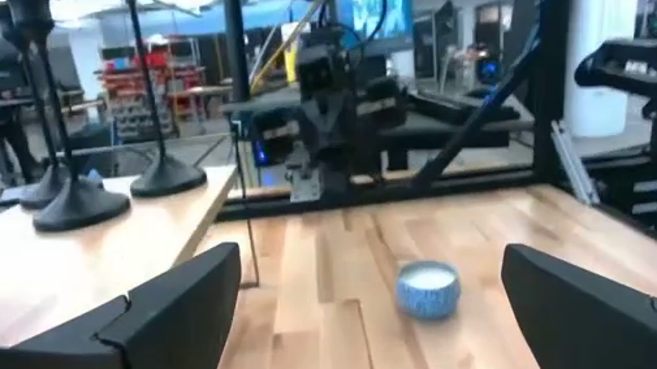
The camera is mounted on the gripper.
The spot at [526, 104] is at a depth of 73.8 cm.
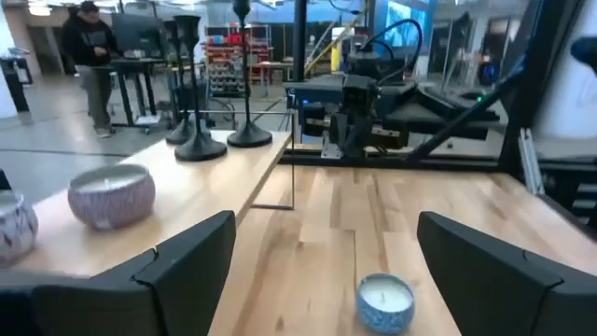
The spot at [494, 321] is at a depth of 7.1 cm.
